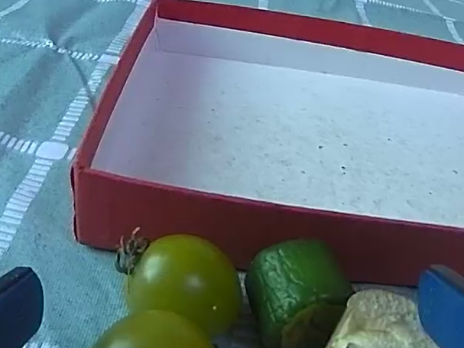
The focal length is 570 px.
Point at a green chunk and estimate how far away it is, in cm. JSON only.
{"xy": [296, 286], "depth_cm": 16.2}
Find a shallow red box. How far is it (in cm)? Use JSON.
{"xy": [241, 128], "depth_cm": 28.4}
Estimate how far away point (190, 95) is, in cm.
30.7
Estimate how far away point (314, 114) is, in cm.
30.7
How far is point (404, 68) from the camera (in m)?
0.356
